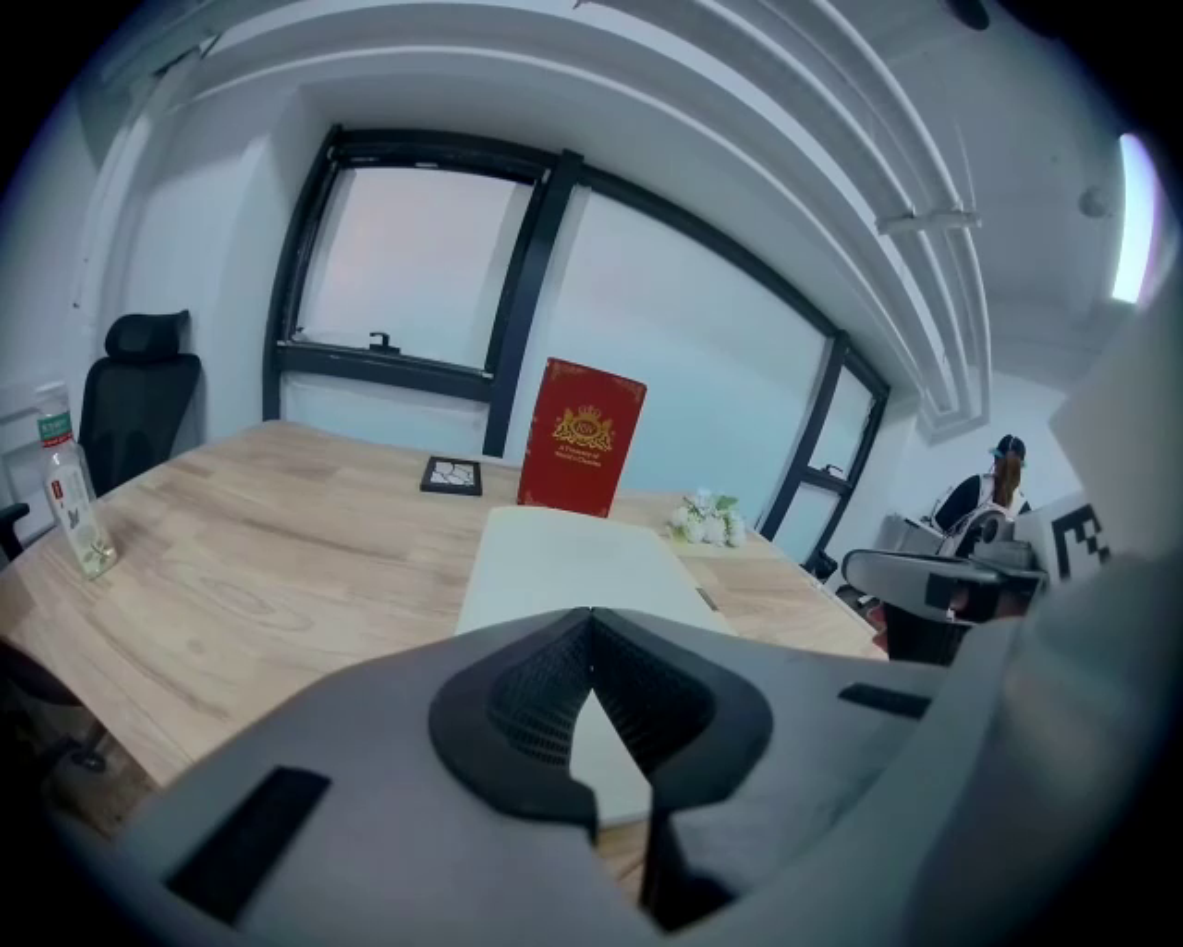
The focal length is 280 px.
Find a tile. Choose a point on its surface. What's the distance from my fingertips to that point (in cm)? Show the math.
Where the fingertips would meet: pixel (608, 602), depth: about 11.0 cm
Tile: pixel (451, 476), depth: about 52.4 cm
Forward = object depth - fingertip depth = 52.4 - 11.0 = 41.4 cm
Right of the fingertips: about -28.2 cm
Down from the fingertips: about -4.9 cm
Straight-line distance = sqrt(forward^2 + right^2 + down^2) = sqrt(41.4^2 + (-28.2)^2 + (-4.9)^2) = 50.3 cm
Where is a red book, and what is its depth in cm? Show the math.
Pixel: (579, 439)
Edges: (531, 429), (627, 453)
Span in pixels = sqrt((627 - 531)^2 + (453 - 429)^2) = 99 px
Real span: about 17.3 cm
Depth = focal length * real span / span in pixels = 280 * 17.3 / 99 = 48.9 cm
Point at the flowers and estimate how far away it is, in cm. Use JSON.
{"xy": [707, 518], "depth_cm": 56.1}
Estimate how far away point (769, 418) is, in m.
1.340
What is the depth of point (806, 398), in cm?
136.8
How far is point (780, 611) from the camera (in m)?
0.389
